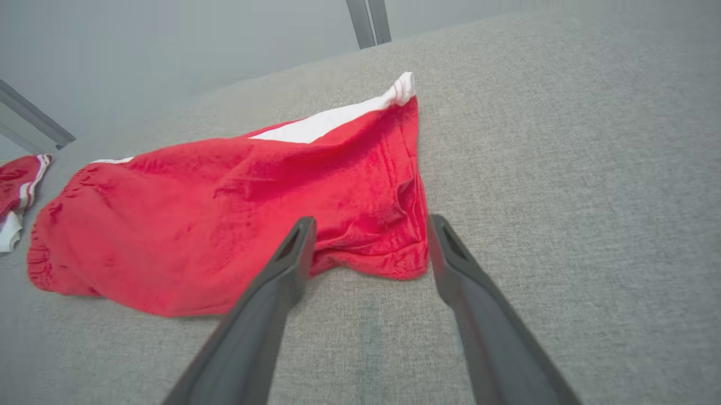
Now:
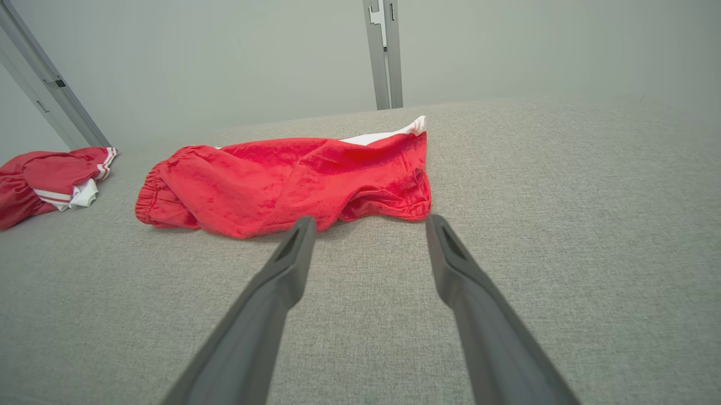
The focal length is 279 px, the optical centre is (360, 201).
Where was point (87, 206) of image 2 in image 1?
[11, 252]
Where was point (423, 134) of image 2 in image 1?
[412, 100]
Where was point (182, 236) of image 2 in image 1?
[98, 305]
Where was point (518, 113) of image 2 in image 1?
[555, 38]
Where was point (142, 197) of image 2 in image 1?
[31, 262]
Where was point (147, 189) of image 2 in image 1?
[35, 250]
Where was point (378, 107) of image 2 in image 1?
[360, 42]
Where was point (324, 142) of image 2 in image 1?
[251, 148]
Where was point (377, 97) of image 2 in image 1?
[355, 27]
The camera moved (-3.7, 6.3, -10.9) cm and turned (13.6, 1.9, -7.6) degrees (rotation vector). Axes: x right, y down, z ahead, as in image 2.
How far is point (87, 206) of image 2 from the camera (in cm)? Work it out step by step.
In image 1: (11, 252)
Lens distortion: too large to triangulate
Depth ~ 37.3 cm
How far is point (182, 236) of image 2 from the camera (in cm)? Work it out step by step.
In image 1: (98, 305)
Lens distortion: too large to triangulate
Depth ~ 28.8 cm
